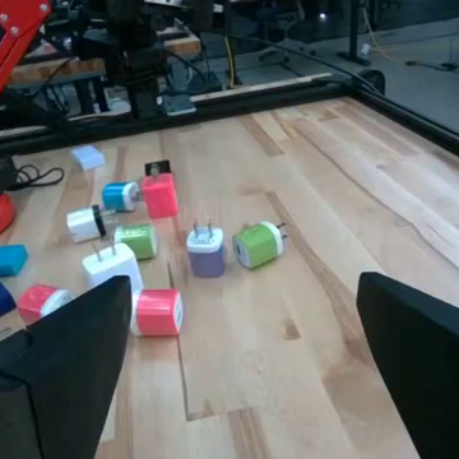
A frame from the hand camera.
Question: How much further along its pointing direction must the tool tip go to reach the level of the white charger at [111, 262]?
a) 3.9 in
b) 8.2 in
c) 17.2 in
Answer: b)

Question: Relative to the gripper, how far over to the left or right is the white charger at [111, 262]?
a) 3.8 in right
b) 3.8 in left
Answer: b)

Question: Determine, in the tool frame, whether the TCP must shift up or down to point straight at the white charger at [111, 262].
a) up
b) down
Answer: b)

